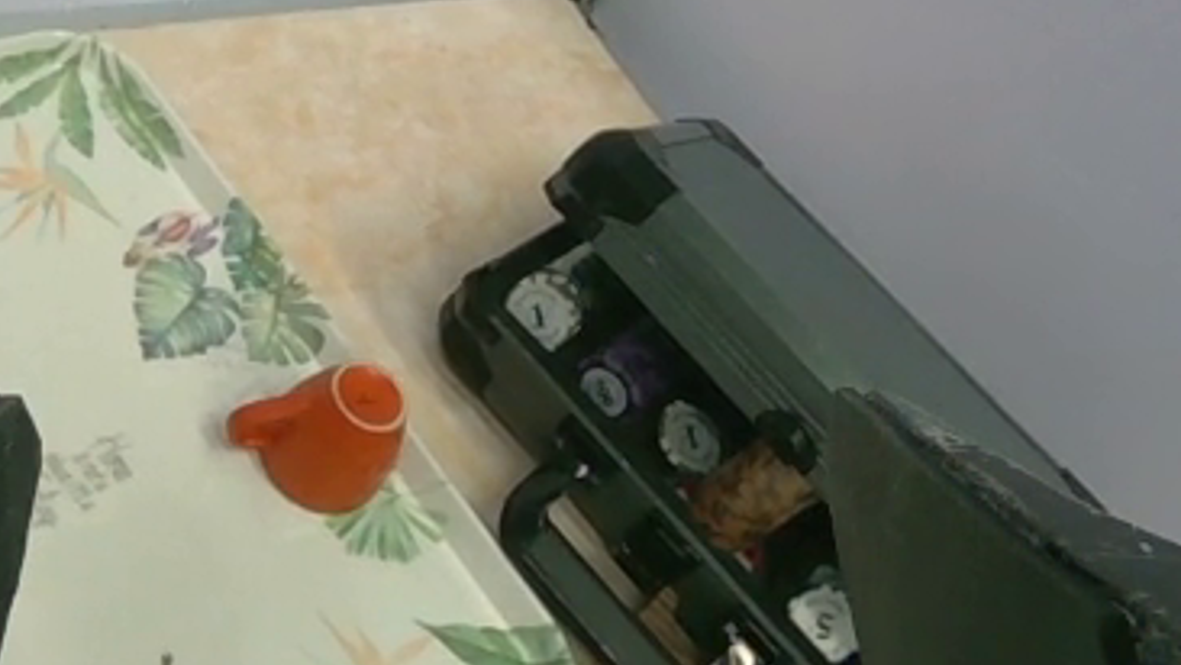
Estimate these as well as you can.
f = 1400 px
(1) Does the orange mug measure less than 1.6 in in width?
Solution: no
(2) Picture the camera frozen in place: which way must the orange mug move to reach the horizontal centre of the image?
Solution: right
